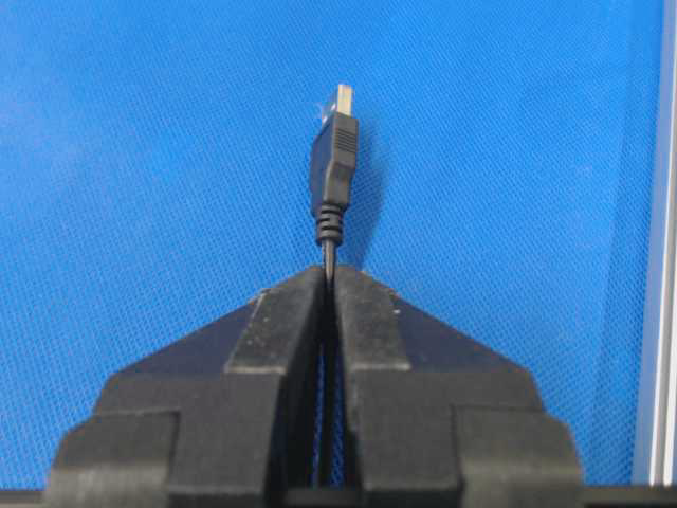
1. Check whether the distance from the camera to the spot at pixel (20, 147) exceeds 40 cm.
nope
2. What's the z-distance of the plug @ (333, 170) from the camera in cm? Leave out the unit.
15.5
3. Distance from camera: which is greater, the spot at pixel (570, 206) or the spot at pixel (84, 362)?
spot at pixel (570, 206)
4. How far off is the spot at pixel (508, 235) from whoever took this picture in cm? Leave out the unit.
18.5
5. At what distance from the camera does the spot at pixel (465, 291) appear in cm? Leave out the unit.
17.6
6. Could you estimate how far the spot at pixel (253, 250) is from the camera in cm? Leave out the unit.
17.8
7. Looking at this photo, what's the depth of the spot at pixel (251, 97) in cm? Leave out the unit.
20.3
